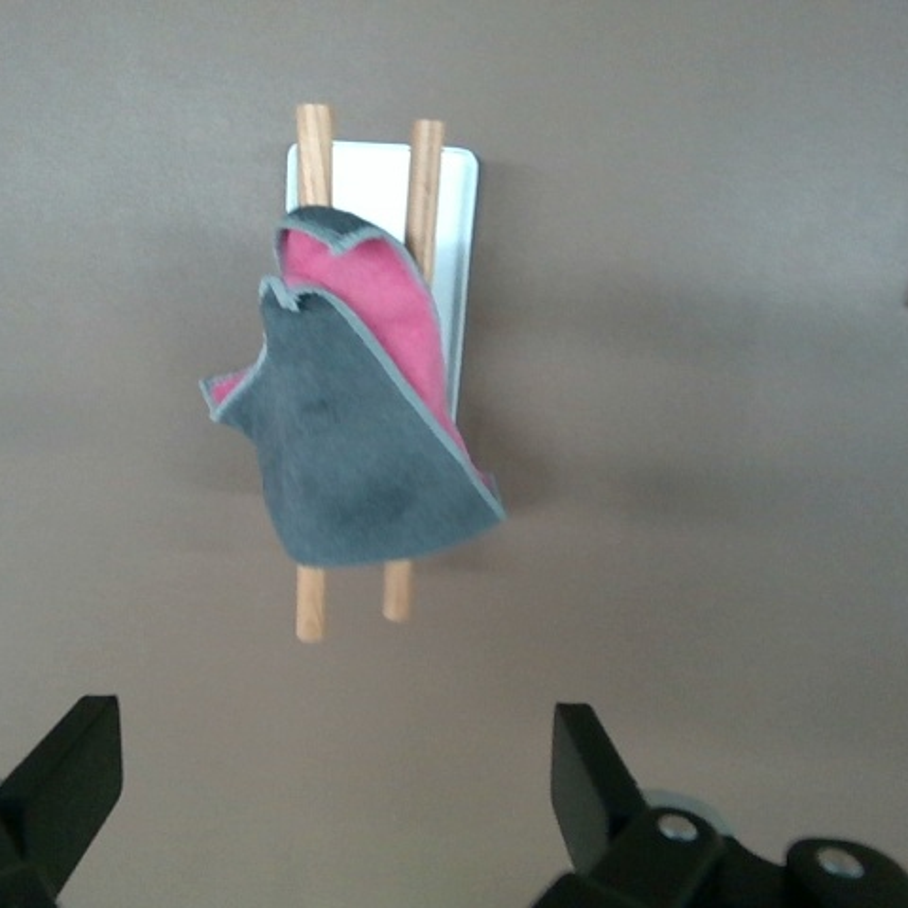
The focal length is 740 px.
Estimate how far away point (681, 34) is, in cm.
38.7
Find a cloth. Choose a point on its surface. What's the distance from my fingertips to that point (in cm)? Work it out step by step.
Where the fingertips would meet: at (338, 739), depth ~ 16.4 cm
Cloth: at (371, 477), depth ~ 33.7 cm
Ahead = object depth - fingertip depth = 33.7 - 16.4 = 17.3 cm
Right of the fingertips ~ 0.5 cm
Down from the fingertips ~ -5.5 cm
Straight-line distance = sqrt(ahead**2 + right**2 + down**2) = sqrt(17.3**2 + 0.5**2 + (-5.5)**2) = 18.2 cm
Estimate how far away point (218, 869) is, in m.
0.572
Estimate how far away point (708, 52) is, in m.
0.389
